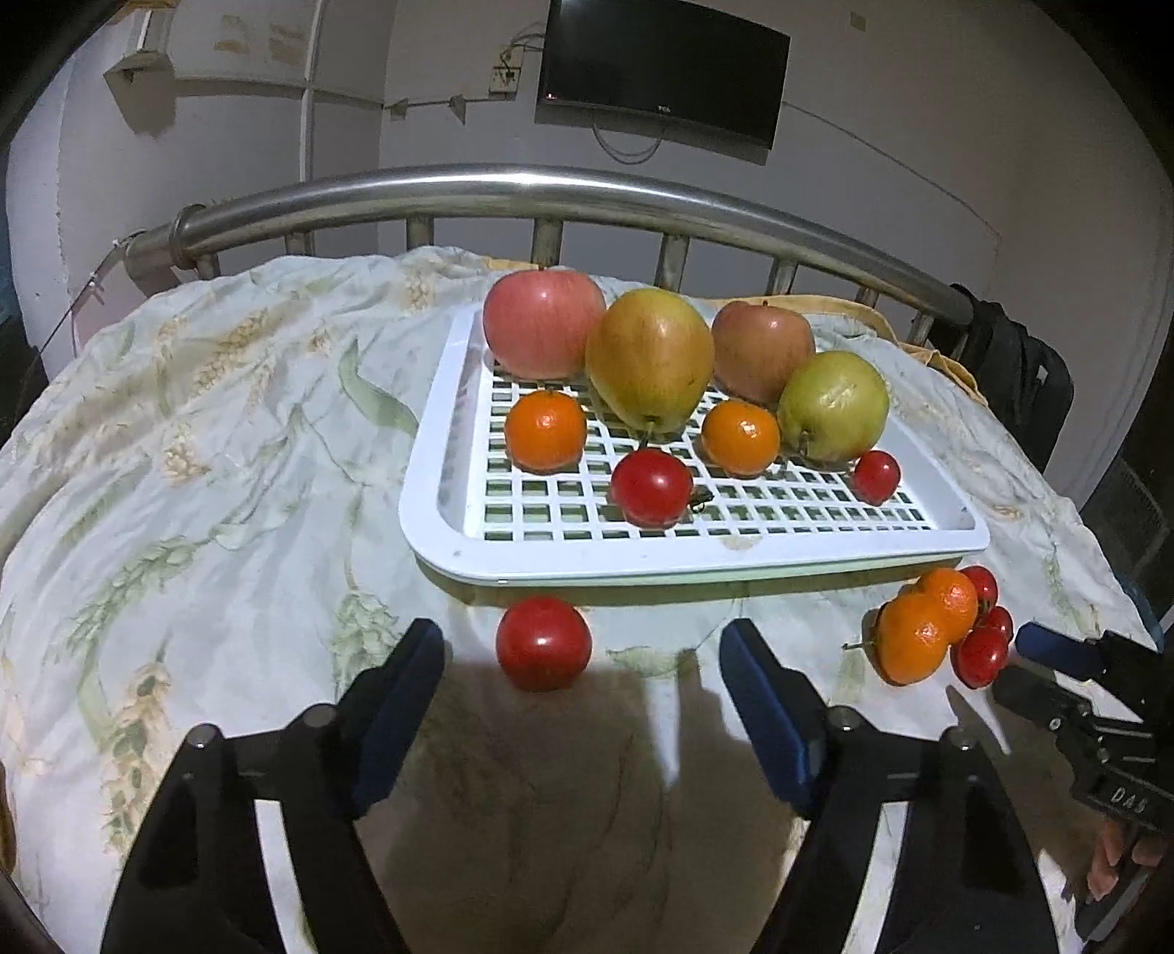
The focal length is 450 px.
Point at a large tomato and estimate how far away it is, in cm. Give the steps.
Position in the image: (544, 637)
Endpoints: (496, 643), (591, 643)
Span in pixels = 591 - 496 = 95 px
Real span ≈ 3.0 cm
Depth = focal length × real span / span in pixels = 450 × 3.0 / 95 = 14.2 cm
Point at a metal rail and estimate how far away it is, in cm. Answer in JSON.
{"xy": [552, 197], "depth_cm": 36.9}
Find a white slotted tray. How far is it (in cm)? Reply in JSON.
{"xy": [478, 518], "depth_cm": 18.1}
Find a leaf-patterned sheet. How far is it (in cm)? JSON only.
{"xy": [205, 555], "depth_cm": 14.4}
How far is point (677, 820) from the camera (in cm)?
10.8
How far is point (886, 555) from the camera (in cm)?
15.9
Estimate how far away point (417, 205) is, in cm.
35.6
